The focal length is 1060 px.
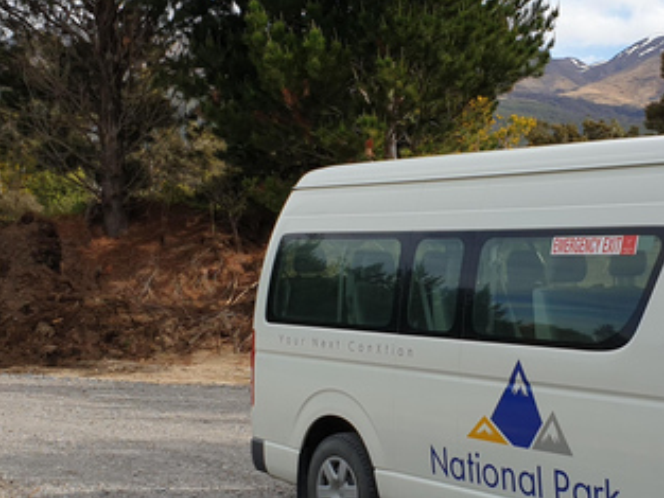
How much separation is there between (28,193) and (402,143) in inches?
985

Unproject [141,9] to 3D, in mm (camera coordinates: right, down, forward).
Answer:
(-3871, -4917, 22316)

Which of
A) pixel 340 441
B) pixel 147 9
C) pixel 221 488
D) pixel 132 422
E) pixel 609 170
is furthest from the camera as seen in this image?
pixel 147 9

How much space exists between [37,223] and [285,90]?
8594mm

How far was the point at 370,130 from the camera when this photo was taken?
17660 millimetres

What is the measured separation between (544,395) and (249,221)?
18.0m

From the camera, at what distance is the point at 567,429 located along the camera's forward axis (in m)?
5.24

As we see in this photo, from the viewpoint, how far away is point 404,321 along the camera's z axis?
6.34 meters

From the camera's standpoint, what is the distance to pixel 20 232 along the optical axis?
77.9 feet

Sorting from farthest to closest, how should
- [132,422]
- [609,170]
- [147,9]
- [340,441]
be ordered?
[147,9] > [132,422] > [340,441] > [609,170]

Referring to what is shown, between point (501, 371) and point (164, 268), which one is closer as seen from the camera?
point (501, 371)

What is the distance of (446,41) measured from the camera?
704 inches

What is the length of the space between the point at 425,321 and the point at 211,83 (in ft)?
50.4

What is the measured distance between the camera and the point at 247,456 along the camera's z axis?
9.92 metres

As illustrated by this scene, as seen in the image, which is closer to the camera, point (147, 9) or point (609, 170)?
point (609, 170)

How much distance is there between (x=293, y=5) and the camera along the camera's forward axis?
18.6 metres

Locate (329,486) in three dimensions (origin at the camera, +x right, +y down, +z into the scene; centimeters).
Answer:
(-1, 156, 695)

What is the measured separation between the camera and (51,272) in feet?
71.8

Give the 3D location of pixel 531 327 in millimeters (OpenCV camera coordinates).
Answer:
(1055, 415, 5511)

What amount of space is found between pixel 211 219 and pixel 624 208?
18522 millimetres

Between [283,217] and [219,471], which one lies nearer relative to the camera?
[283,217]

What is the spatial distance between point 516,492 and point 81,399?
9773 mm

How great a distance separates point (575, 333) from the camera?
206 inches
